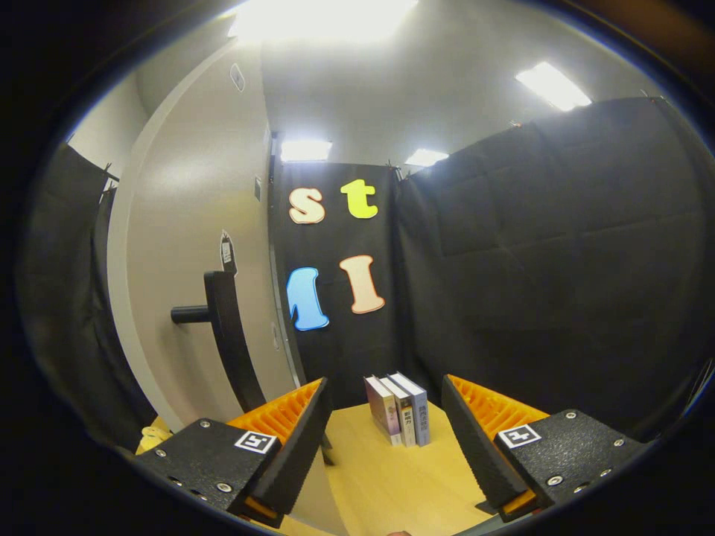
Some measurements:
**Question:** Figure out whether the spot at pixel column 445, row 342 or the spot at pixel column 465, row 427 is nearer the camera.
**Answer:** The spot at pixel column 465, row 427

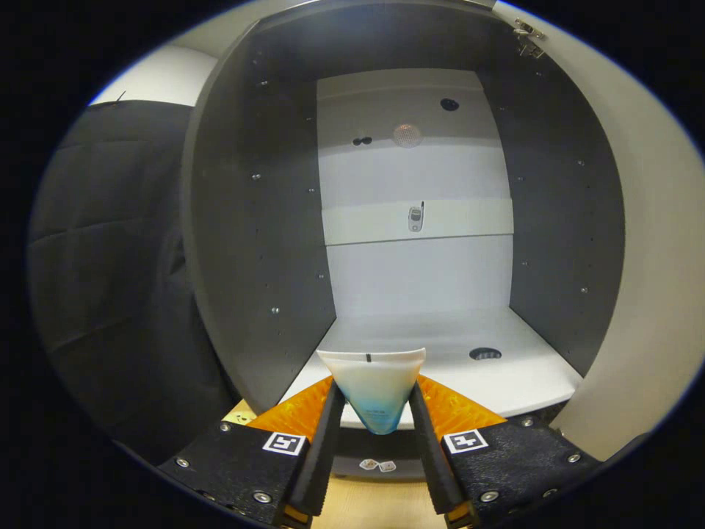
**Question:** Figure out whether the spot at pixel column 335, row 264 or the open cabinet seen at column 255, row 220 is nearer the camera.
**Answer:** The open cabinet seen at column 255, row 220

